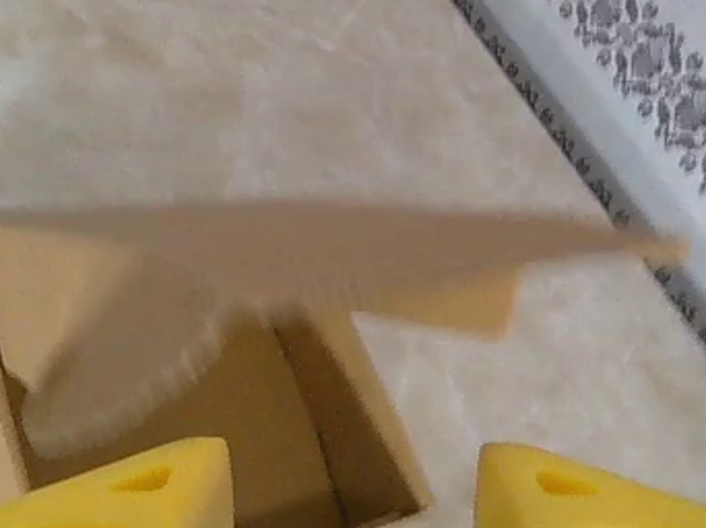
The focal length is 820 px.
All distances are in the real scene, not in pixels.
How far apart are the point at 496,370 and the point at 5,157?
286 millimetres

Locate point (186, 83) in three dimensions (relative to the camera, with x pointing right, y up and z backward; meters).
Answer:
(-0.099, 0.108, -0.478)

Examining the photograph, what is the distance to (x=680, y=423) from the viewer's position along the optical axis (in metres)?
0.53

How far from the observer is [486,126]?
61.8 centimetres

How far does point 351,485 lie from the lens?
36.5cm

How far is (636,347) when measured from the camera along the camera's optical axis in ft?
1.81

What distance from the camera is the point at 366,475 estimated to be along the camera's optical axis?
0.36m

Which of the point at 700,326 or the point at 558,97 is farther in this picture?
the point at 558,97

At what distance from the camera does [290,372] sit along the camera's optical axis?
0.40 meters

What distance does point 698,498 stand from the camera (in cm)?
49.6

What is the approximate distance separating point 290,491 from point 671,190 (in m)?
0.46

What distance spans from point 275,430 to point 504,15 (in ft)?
1.76

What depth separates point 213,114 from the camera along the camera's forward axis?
18.66 inches

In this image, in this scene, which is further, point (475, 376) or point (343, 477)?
point (475, 376)

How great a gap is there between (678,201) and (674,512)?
0.65 meters

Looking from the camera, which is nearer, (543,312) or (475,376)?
(475,376)

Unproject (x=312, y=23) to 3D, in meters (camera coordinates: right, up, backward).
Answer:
(-0.029, 0.175, -0.580)

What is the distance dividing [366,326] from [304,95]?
0.567ft

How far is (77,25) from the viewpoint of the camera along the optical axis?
458 mm

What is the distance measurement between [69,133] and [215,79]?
4.37 inches

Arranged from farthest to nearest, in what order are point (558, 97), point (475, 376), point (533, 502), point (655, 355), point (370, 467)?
point (558, 97) → point (655, 355) → point (475, 376) → point (370, 467) → point (533, 502)

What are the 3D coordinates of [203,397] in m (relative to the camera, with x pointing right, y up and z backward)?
(-0.066, -0.058, -0.367)

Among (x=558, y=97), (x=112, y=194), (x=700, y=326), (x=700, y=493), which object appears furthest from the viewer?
(x=558, y=97)
